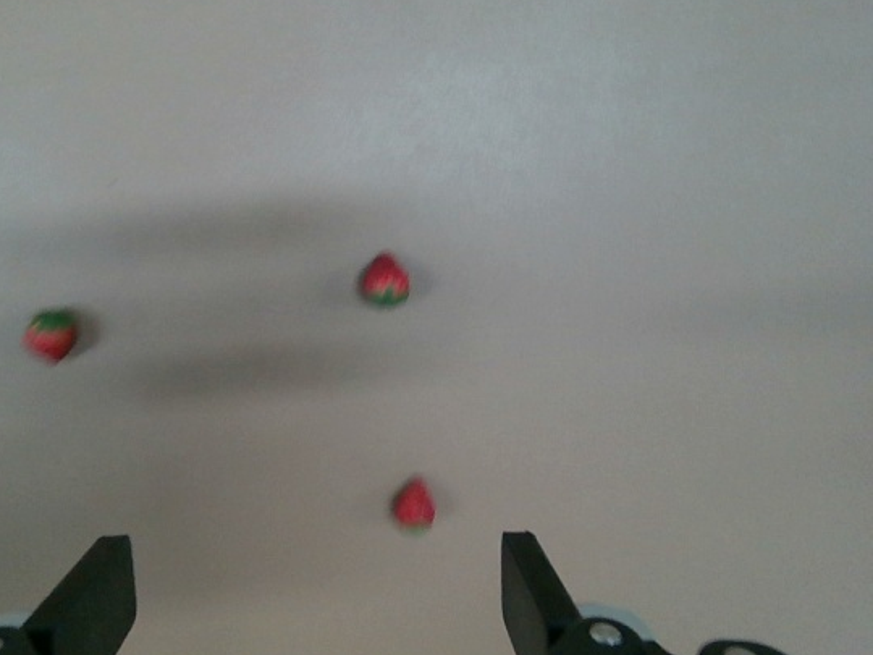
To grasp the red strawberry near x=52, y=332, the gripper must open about 3 centimeters.
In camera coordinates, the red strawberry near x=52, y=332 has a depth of 41 centimeters.
